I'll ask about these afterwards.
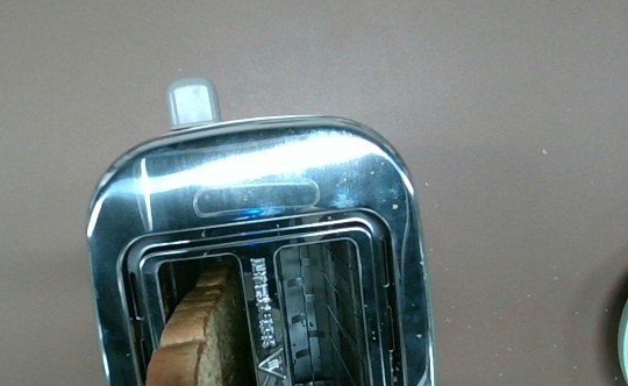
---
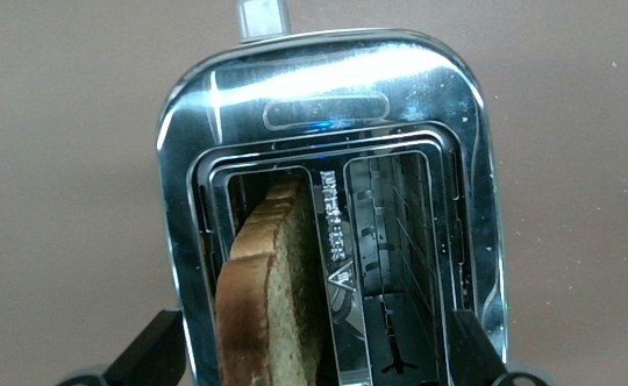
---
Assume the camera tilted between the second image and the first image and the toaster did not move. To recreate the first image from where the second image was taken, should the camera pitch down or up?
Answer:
up
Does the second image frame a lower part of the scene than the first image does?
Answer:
yes
